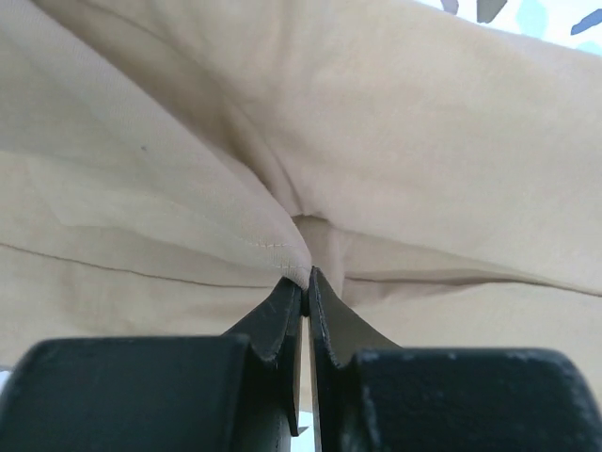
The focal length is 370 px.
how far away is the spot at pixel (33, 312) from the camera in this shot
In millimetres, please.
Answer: 192 mm
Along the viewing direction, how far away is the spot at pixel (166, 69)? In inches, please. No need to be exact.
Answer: 6 in
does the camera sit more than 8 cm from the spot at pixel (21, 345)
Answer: yes
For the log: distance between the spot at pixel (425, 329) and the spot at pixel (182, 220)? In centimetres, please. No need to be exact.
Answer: 15 cm
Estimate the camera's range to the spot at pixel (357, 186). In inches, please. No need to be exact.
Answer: 7 in
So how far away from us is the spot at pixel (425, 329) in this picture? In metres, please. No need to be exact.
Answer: 0.22 m
